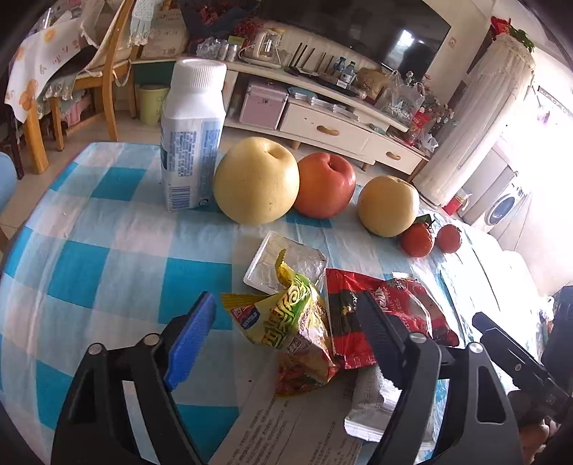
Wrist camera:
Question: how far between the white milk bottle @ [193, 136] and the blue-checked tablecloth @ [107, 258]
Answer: 12.1 centimetres

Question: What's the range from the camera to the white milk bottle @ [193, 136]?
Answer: 13.6 centimetres

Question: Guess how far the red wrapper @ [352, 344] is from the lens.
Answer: 11.8 centimetres

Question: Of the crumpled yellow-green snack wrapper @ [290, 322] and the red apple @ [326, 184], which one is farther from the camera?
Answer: The red apple

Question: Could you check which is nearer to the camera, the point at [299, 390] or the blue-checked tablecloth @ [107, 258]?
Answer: The point at [299, 390]

